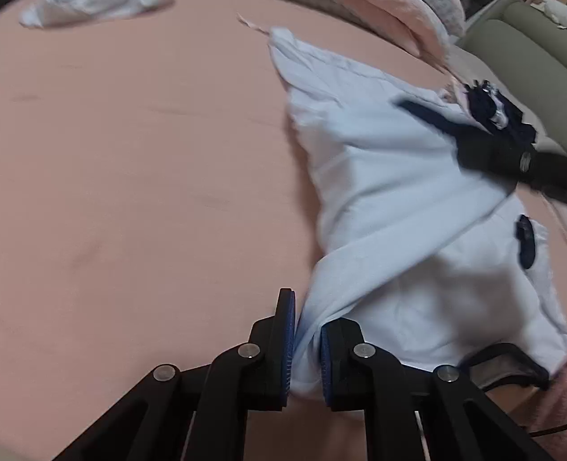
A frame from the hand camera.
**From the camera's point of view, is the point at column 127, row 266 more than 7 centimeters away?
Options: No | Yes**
Yes

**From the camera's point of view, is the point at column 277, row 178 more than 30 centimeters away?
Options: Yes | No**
No

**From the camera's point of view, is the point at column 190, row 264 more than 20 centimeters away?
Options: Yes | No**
No

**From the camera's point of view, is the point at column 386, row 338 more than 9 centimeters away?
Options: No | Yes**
Yes

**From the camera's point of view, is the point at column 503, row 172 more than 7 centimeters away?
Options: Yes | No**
Yes

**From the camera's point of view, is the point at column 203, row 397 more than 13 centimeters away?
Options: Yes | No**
No

